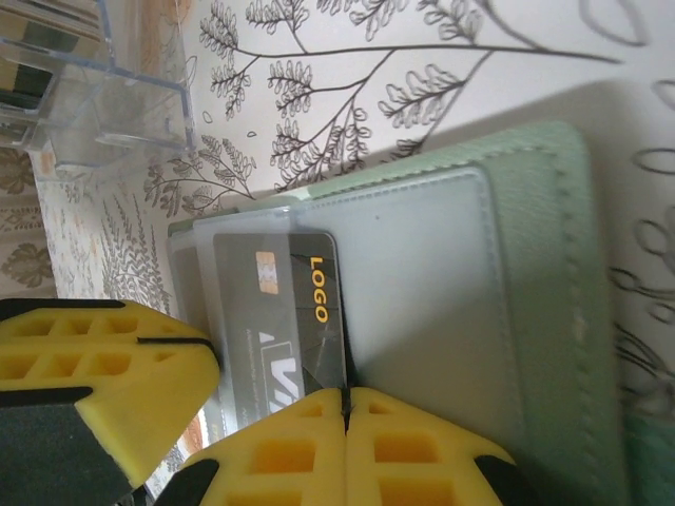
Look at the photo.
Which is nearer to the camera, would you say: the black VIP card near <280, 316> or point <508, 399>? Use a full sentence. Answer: Weighing the black VIP card near <280, 316> against point <508, 399> for camera distance, the nearer is point <508, 399>.
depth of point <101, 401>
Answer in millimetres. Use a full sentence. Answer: Along the camera's viewing axis, point <101, 401> is 102 millimetres out.
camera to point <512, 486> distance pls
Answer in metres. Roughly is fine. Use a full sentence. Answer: The range from the camera to point <512, 486> is 0.06 metres.
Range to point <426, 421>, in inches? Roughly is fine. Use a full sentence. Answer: The camera sees point <426, 421> at a depth of 3 inches.
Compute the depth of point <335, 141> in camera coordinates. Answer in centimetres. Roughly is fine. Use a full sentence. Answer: Point <335, 141> sits 9 centimetres from the camera.
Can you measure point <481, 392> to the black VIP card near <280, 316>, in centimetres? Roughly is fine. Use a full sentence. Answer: From point <481, 392> to the black VIP card near <280, 316> it is 5 centimetres.
